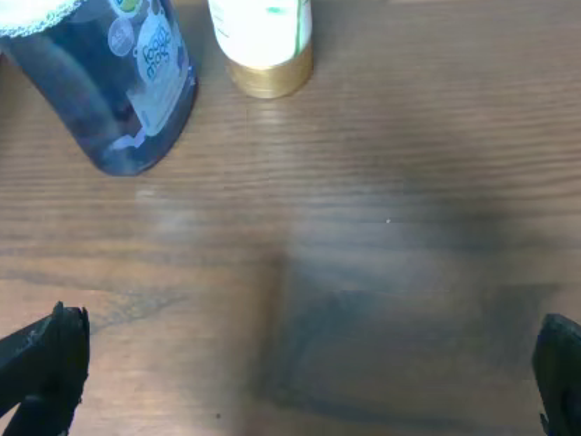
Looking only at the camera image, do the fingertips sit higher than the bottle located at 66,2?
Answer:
no
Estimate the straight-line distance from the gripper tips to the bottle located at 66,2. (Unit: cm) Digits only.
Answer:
13.7
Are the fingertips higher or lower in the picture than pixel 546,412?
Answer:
higher
